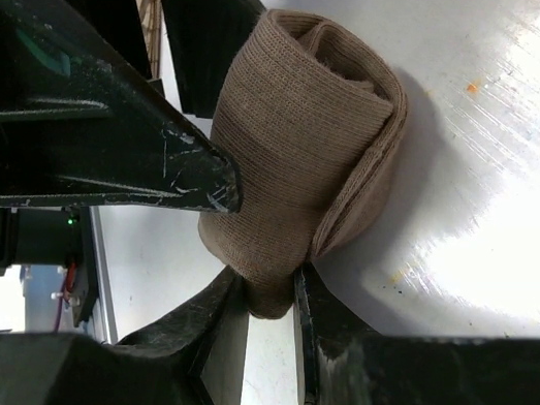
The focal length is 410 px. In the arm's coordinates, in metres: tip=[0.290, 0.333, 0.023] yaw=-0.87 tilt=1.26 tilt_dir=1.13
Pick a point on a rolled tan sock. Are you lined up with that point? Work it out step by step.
Rolled tan sock: pixel (310, 133)
Going straight down, the gripper lands at: (299, 265)
Offset right in the image ≈ 0.050 m
Offset up in the image ≈ 0.030 m
Image right, in the arm's axes = (cos(yaw), sin(yaw)) = (cos(-0.87), sin(-0.87)) = (0.645, -0.764)
Image up, in the arm's axes = (-sin(yaw), cos(yaw)) = (0.764, 0.645)
Move = offset right × image right + offset up × image up = 0.050 × (0.645, -0.764) + 0.030 × (0.764, 0.645) = (0.055, -0.019) m
New position = tip + move = (0.290, 0.333) + (0.055, -0.019) = (0.345, 0.314) m
Length of the move = √(0.055² + (-0.019)²) = 0.058 m
Lined up (within 0.02 m)? 0.058 ≥ 0.02, so no
